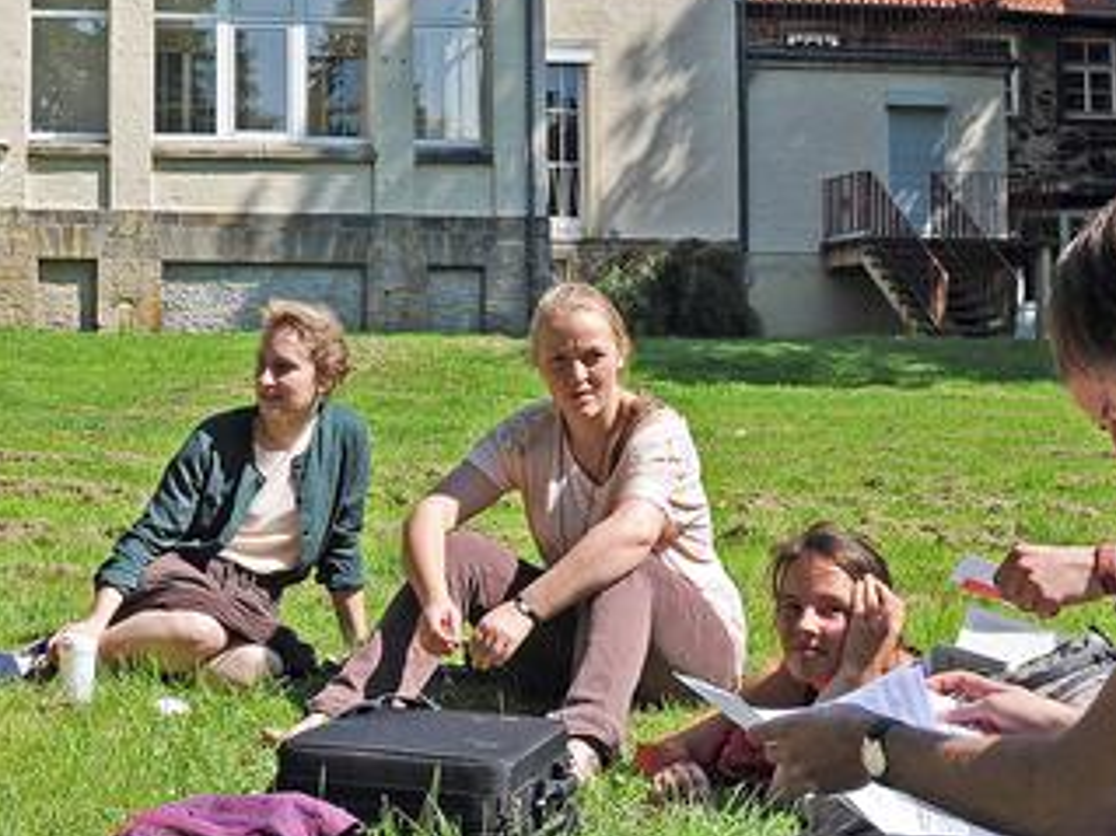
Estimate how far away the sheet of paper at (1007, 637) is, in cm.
417.0
